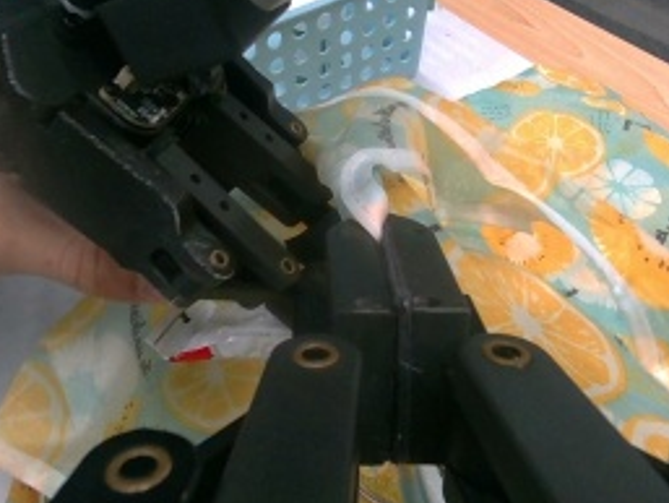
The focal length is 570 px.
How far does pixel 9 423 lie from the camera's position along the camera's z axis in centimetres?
19.5

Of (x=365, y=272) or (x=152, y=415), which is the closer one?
(x=365, y=272)

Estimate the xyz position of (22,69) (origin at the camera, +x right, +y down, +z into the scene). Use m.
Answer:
(-0.066, -0.039, 0.117)

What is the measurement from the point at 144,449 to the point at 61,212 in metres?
0.089

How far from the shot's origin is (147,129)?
0.446 feet

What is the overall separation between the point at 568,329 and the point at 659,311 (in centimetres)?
5.0

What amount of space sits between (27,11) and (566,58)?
0.387 metres

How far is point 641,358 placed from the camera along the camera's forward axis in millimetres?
240

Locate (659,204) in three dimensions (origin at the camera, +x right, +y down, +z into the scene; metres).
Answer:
(0.164, -0.024, 0.287)

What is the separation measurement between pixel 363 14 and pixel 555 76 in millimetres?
135

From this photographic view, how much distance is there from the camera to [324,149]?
18.6cm

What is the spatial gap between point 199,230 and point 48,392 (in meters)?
0.108

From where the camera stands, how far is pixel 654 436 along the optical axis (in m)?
0.206

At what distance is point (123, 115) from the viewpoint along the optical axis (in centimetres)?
13.1

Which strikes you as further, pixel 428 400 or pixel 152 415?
pixel 152 415

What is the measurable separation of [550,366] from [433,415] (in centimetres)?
1.9

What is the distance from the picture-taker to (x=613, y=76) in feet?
1.307

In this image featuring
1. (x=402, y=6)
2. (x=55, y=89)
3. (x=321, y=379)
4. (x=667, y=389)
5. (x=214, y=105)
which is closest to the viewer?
(x=321, y=379)

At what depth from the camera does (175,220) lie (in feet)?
0.435

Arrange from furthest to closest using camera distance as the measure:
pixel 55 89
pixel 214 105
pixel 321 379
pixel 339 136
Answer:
1. pixel 339 136
2. pixel 214 105
3. pixel 55 89
4. pixel 321 379

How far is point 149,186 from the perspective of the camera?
12.9cm

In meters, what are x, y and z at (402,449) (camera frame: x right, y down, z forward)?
(0.010, 0.029, 0.084)

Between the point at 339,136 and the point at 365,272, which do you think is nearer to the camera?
the point at 365,272
